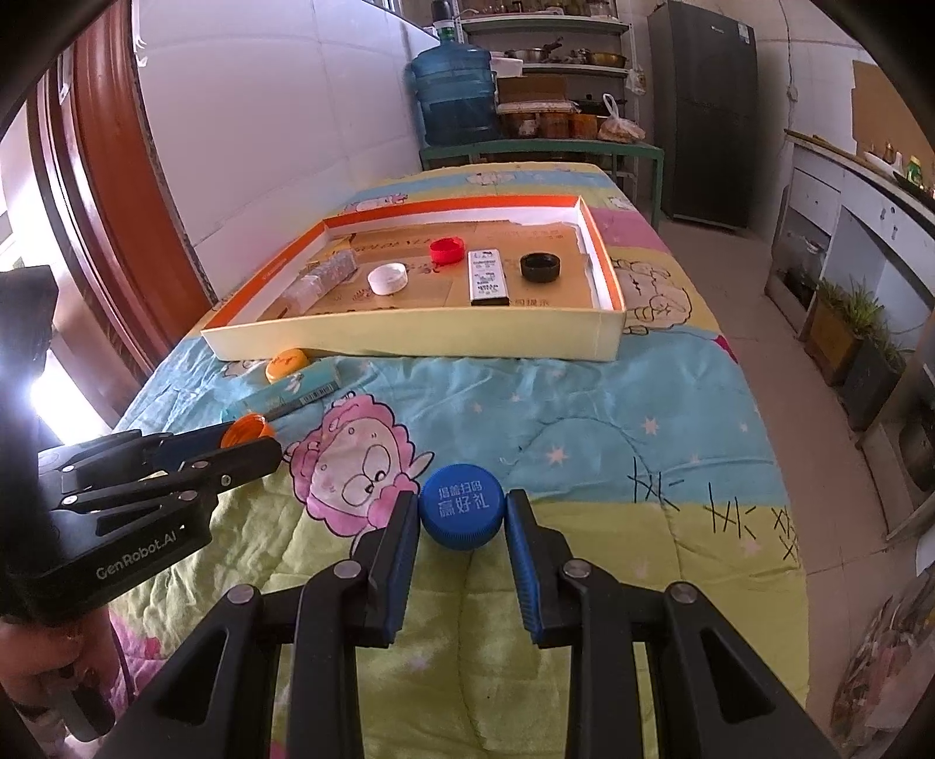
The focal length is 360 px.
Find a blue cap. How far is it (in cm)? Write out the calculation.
Pixel: (462, 504)
Opposite edges: (447, 547), (475, 465)
Apparent size = sqrt((475 - 447)**2 + (547 - 465)**2) = 87 px
Actual size ~ 3.0 cm
Distance from the camera = focal length * actual size / apparent size = 360 * 3.0 / 87 = 12.4 cm
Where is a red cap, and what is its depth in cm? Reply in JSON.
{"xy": [446, 251], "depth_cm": 27.7}
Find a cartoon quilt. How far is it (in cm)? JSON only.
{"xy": [644, 454], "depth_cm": 14.6}
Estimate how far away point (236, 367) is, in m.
0.239
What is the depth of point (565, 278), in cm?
25.0
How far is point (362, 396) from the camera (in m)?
0.190
